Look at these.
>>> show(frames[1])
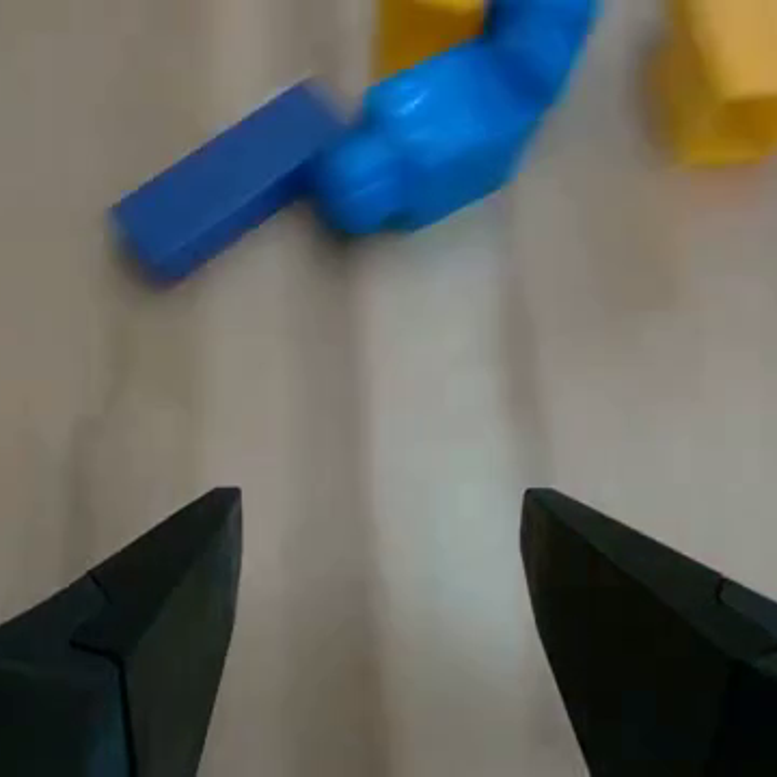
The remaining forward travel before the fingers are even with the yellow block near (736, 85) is 115 mm.
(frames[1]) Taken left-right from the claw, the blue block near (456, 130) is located 26 mm to the right.
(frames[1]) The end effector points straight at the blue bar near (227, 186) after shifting 36 mm to the left and 40 mm up.
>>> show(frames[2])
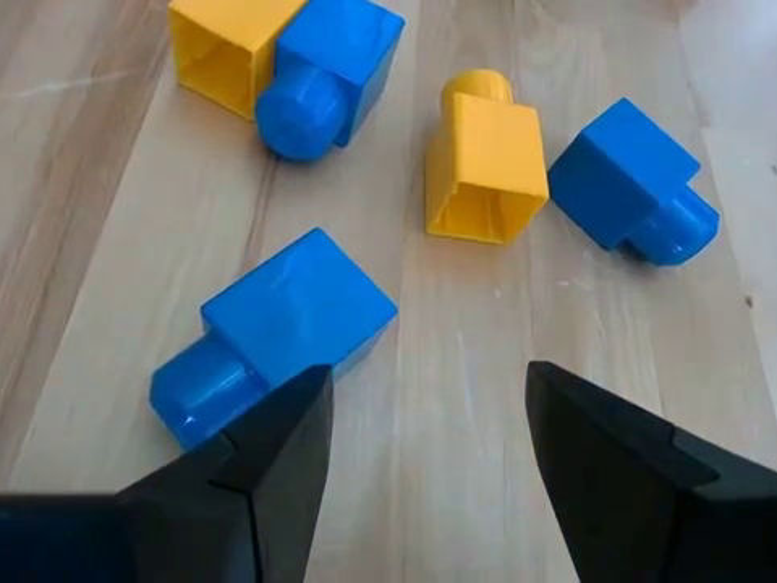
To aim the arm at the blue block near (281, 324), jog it 34 mm to the left and 5 mm up.
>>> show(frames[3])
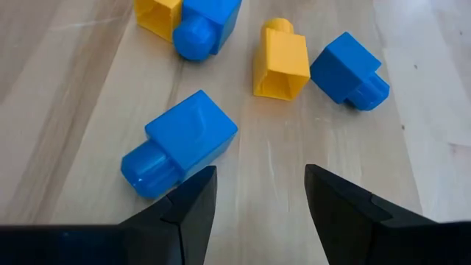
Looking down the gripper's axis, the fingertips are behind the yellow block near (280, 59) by 69 mm.
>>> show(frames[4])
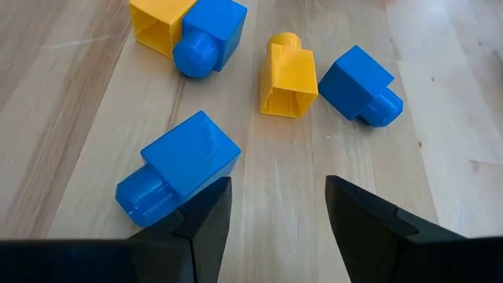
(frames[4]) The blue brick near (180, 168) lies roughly 47 mm from the fingertips.
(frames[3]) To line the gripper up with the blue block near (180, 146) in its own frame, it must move 8 mm up.
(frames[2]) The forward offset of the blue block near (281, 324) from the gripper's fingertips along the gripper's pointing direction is 19 mm.
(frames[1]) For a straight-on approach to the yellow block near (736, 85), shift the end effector 105 mm to the right and 67 mm up.
